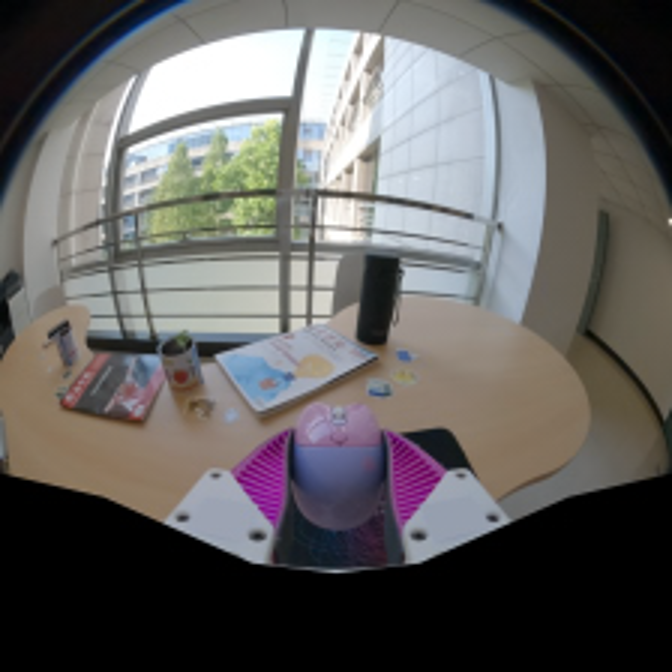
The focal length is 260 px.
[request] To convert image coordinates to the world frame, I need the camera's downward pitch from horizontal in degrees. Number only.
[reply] 29
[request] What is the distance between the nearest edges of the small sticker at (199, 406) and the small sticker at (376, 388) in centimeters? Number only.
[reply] 27.1
